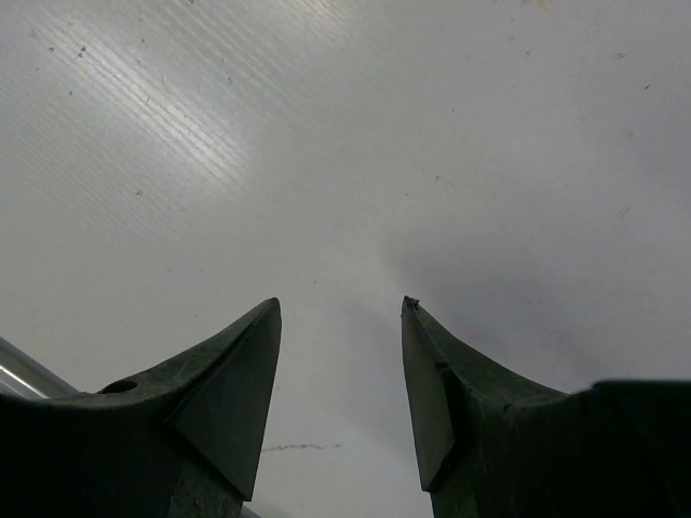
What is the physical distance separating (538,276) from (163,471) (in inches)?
8.30

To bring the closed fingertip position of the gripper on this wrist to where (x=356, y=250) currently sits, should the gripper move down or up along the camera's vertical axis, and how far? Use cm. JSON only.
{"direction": "up", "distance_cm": 2.2}

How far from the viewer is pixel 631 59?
197mm

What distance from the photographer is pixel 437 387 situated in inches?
3.19

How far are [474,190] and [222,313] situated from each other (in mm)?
157

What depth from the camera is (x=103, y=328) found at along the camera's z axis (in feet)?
0.844

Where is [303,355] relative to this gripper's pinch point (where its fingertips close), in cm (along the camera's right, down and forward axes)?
(-2.5, 4.0, 10.4)

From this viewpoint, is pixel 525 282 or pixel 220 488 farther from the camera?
pixel 525 282

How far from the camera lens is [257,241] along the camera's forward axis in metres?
0.235

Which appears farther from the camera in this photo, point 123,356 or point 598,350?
point 123,356

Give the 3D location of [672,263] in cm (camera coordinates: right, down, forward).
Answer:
(16.8, 0.4, 22.2)

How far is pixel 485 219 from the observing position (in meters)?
0.223

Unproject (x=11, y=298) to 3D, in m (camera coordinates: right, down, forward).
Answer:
(-0.209, 0.025, 0.256)

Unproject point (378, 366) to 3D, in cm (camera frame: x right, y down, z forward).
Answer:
(1.4, 6.5, 25.2)

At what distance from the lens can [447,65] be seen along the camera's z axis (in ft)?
0.669

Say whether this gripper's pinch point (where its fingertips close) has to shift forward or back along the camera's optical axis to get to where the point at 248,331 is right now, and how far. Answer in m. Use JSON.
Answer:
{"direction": "back", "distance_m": 0.039}

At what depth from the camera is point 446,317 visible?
0.240 metres

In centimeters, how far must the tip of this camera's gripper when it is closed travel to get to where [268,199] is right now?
10.2

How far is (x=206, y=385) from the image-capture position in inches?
3.08

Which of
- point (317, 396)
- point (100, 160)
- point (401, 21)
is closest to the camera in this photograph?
point (401, 21)

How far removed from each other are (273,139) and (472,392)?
181 millimetres

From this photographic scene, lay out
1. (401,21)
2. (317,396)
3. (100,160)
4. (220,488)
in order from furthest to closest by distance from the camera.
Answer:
(317,396) → (100,160) → (401,21) → (220,488)

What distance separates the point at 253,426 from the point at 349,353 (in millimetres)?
142

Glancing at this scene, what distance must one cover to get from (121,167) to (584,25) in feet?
0.797

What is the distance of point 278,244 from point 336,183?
47 millimetres

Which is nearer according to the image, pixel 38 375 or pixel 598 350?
pixel 598 350

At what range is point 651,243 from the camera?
22.0 centimetres
